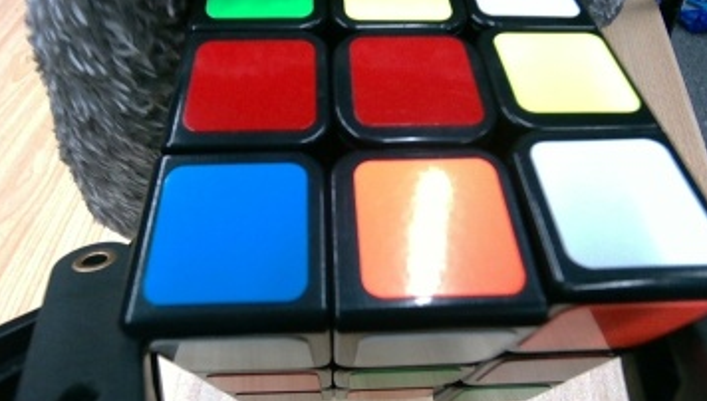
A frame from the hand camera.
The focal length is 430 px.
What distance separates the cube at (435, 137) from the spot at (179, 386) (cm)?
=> 16.5 centimetres
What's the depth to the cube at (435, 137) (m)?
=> 0.060 metres
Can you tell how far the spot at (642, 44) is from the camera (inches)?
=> 9.5 inches
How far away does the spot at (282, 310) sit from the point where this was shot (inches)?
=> 1.9 inches
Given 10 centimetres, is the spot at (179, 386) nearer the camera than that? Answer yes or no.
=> no
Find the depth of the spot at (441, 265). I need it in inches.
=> 2.0 inches
